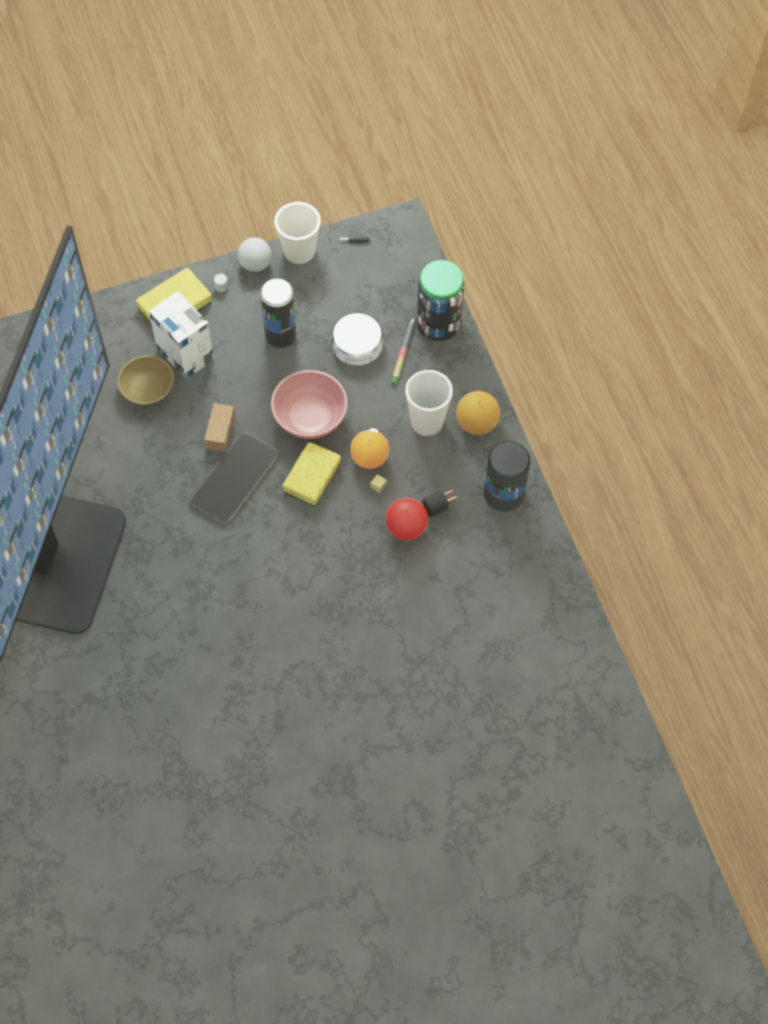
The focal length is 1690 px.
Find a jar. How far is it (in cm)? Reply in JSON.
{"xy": [440, 300], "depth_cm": 272.1}
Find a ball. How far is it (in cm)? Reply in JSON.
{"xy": [254, 254], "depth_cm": 284.3}
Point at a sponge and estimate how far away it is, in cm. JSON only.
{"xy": [311, 474], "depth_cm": 268.9}
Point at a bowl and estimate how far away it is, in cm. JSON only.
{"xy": [309, 404], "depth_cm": 277.1}
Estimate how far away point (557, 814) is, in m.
2.474
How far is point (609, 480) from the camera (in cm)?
345.2
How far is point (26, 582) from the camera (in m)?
2.494
